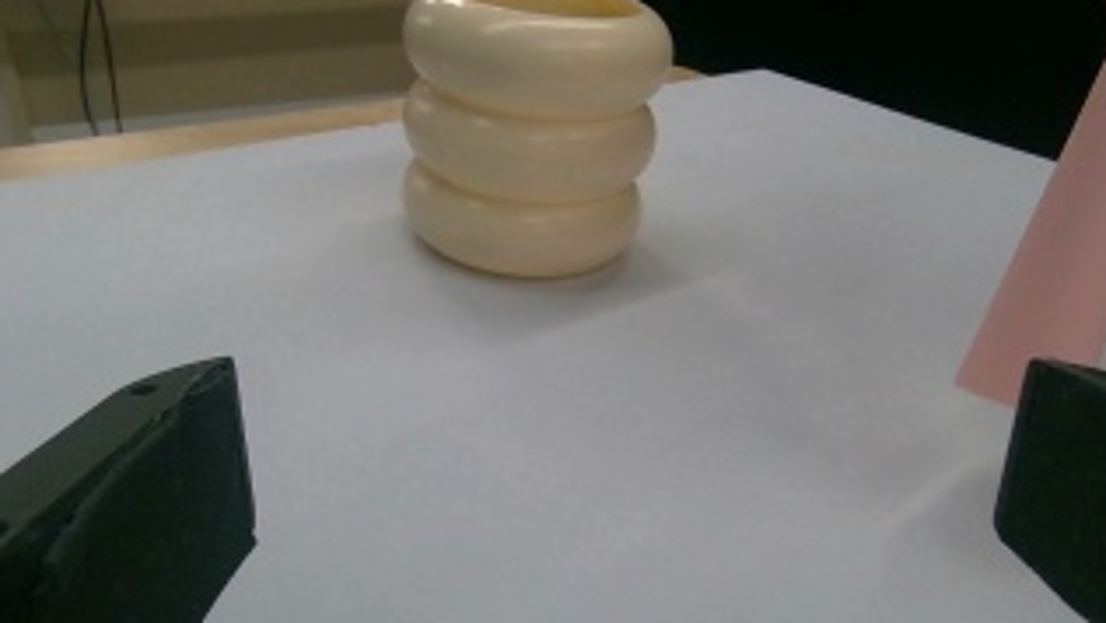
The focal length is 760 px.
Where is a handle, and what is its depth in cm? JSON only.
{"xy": [1093, 215], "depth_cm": 19.7}
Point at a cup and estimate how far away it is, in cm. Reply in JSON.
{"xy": [537, 120], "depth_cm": 27.3}
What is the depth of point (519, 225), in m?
0.292
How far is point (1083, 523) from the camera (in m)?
0.082
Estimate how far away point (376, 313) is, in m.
0.281
